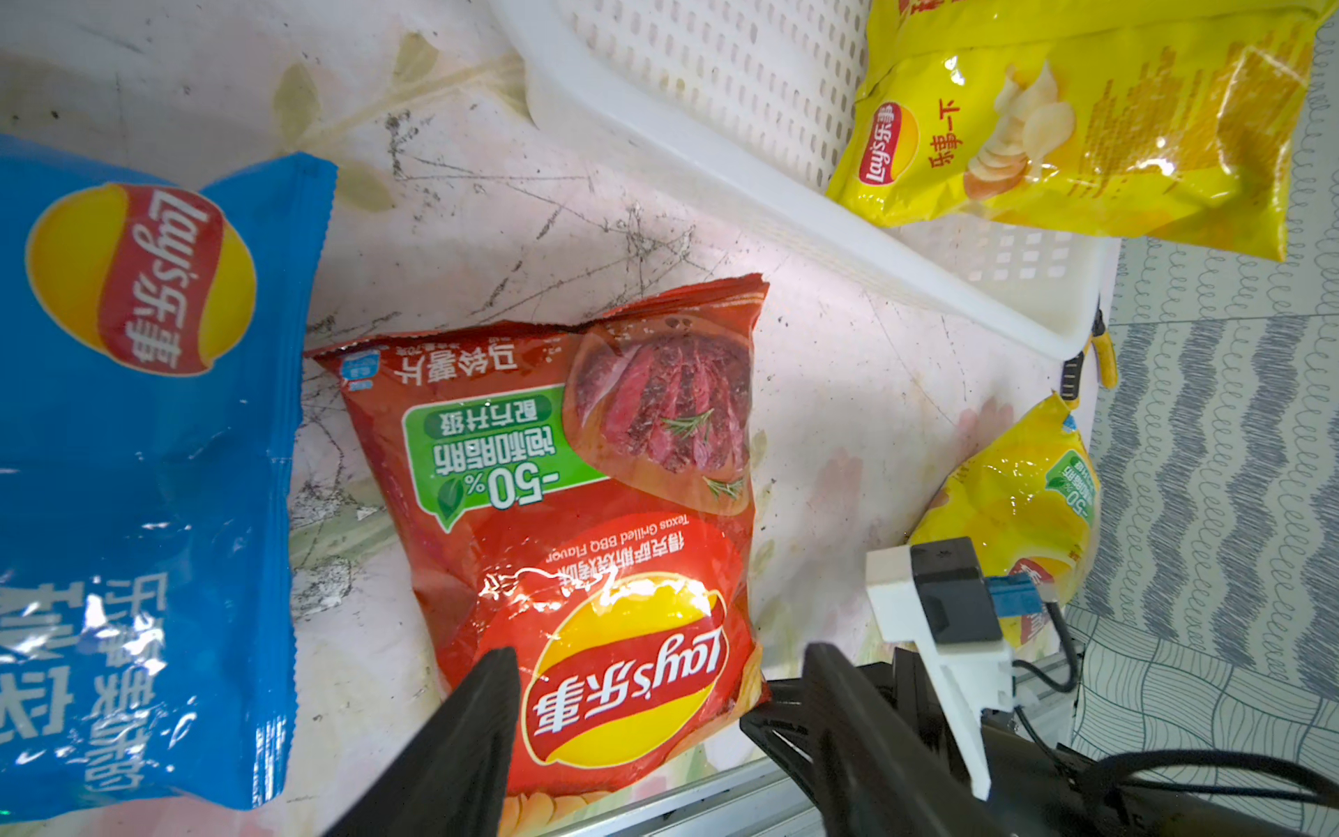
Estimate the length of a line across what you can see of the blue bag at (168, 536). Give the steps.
Real size ~ 13.8 cm
Edge pixels: (168, 186), (168, 796)
Size in pixels = 796 - 186 = 610 px
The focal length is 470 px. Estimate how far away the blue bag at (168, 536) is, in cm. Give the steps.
Distance from the camera = focal length * real size / size in pixels = 470 * 13.8 / 610 = 10.6 cm
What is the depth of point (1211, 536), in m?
0.520
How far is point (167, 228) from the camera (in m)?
0.107
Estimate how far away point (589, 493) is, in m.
0.167
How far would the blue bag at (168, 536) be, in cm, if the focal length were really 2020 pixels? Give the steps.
Distance from the camera = focal length * real size / size in pixels = 2020 * 13.8 / 610 = 45.7 cm
